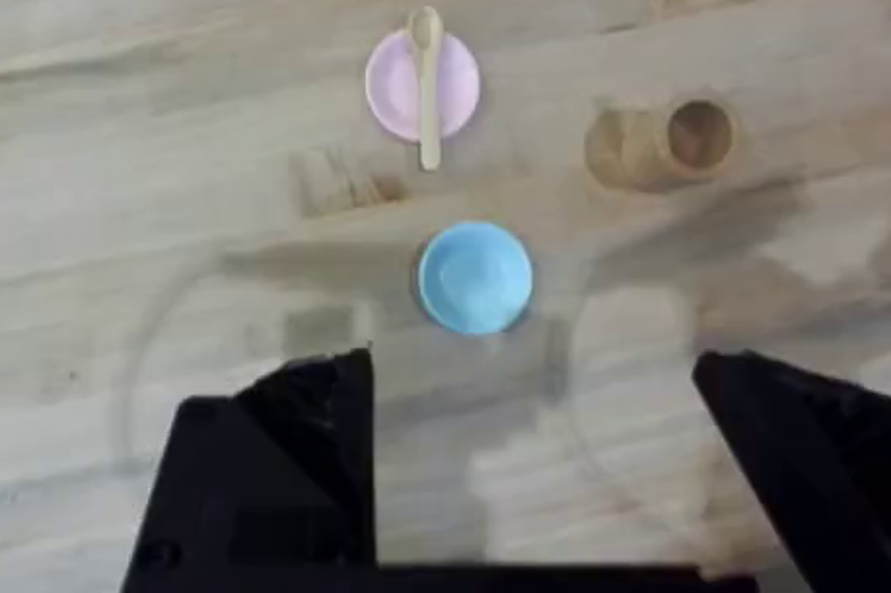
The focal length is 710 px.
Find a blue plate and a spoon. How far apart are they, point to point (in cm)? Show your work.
Blue plate: at (473, 273), depth ≈ 49.1 cm
Spoon: at (427, 30), depth ≈ 47.7 cm
Gap across the image ≈ 16.6 cm
Depth gap = 49.1 − 47.7 = 1.4 cm
Distance = √(gap across the image² + depth gap²) = √(16.6² + 1.4²) = 16.7 cm
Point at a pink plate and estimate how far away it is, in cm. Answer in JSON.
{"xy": [392, 88], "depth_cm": 48.7}
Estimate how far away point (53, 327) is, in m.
0.48
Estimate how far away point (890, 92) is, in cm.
51.6
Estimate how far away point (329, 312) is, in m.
0.49
